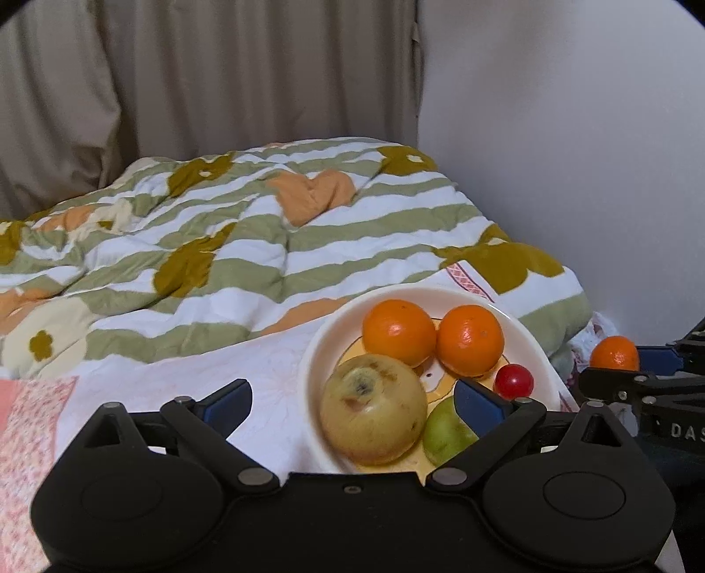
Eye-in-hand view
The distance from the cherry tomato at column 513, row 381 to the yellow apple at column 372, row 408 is 12.4 centimetres.
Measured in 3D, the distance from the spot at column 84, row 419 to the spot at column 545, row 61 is 104.2 centimetres.
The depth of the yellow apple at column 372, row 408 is 18.1 centimetres.
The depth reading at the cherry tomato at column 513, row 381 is 23.1 centimetres.
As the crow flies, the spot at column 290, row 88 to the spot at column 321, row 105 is 14.7 centimetres.
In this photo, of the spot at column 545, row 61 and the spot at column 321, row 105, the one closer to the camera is the spot at column 545, row 61.
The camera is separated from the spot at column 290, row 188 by 74.0 centimetres.
